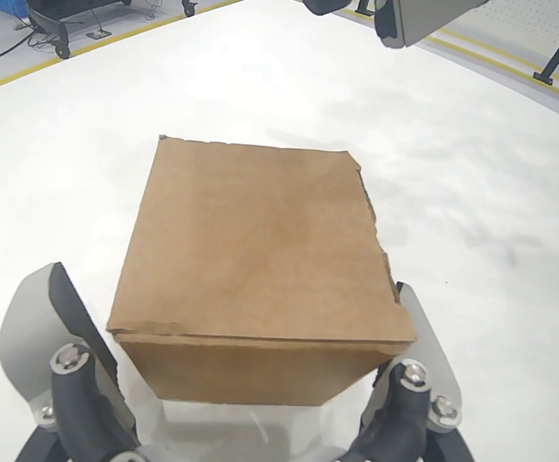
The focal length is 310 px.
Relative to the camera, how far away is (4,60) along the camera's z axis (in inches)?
59.98

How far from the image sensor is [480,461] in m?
0.139

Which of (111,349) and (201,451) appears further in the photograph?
(111,349)

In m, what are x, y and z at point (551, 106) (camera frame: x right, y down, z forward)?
(1.689, -0.772, 2.064)

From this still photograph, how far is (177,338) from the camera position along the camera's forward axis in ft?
0.244

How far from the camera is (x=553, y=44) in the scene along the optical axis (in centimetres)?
224.4

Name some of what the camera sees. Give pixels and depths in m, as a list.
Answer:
- top panel (249, 262): 0.091 m

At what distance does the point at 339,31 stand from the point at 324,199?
1.519 feet

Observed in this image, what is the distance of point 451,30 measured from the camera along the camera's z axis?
2515 millimetres

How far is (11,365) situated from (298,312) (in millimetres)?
80

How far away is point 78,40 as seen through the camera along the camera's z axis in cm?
176.9

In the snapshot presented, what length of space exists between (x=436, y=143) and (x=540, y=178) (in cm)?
10.7

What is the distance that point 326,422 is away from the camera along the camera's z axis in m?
0.136

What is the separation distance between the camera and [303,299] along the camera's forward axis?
87 mm

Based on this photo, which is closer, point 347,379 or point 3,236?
point 347,379

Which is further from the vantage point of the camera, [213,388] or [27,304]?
[213,388]

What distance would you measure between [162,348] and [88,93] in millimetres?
292

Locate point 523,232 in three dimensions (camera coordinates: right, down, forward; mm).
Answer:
(196, 2, 260)
